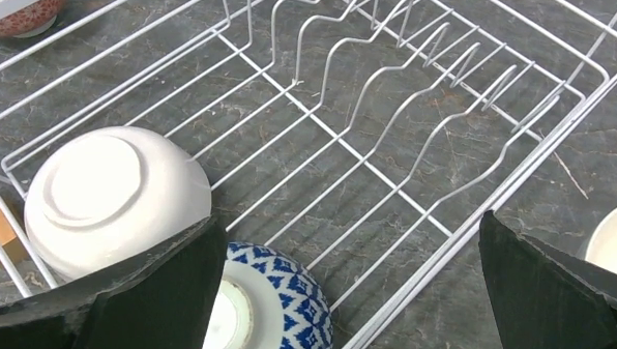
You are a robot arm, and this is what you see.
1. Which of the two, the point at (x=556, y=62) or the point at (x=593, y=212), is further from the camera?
point at (x=556, y=62)
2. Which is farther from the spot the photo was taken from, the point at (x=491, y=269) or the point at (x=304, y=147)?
point at (x=304, y=147)
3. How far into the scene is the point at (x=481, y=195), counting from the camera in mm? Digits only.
328
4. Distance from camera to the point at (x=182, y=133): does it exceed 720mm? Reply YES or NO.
NO.
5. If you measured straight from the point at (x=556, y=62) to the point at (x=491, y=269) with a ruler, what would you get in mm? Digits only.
330
